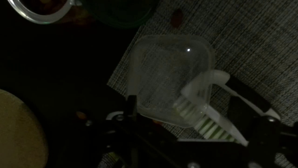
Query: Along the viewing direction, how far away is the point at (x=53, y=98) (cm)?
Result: 27.2
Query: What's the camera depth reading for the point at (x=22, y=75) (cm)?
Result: 27.5
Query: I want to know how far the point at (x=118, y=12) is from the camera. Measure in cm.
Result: 15.6
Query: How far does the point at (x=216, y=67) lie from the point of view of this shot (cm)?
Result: 18.3
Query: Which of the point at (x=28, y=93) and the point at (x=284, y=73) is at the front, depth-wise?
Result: point at (x=284, y=73)
